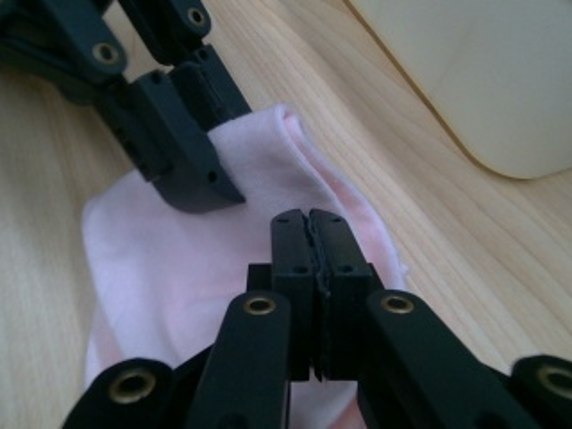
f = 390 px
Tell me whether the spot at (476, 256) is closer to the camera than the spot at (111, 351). No
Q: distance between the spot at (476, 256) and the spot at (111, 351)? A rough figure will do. Approximately 13 centimeters
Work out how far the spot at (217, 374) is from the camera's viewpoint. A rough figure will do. Approximately 5 centimeters
